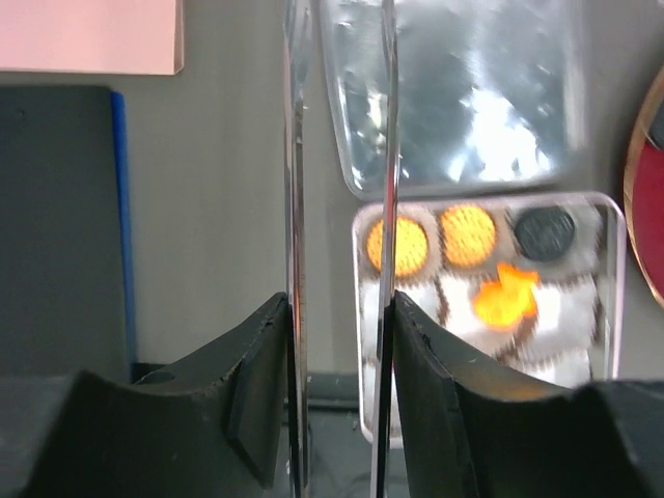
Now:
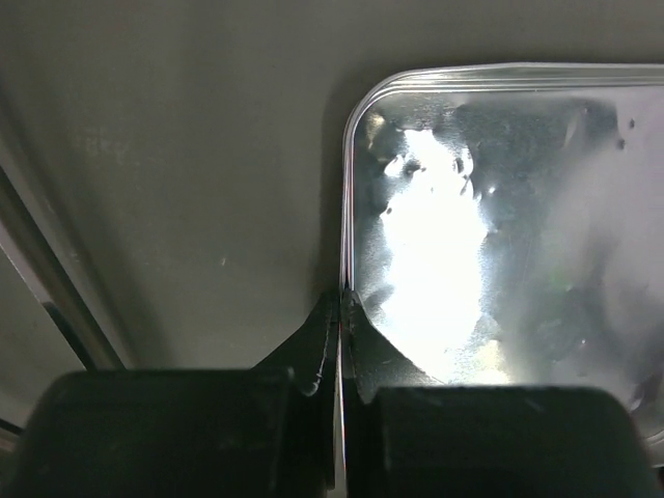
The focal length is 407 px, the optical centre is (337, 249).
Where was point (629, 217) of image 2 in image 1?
out of view
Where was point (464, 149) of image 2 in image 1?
out of view
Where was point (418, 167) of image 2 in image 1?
out of view
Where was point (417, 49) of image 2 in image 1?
out of view
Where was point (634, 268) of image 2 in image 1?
[526, 22]
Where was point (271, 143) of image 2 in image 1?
out of view
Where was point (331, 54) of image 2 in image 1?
out of view
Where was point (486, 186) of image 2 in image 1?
out of view
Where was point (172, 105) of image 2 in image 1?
out of view
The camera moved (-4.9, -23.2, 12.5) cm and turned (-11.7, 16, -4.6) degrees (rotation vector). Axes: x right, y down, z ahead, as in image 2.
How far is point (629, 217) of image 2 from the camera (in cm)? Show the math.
In image 1: out of view, so can't triangulate
Estimated depth ≈ 15.7 cm
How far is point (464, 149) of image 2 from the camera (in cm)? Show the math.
In image 1: out of view, so can't triangulate
Estimated depth ≈ 13.6 cm
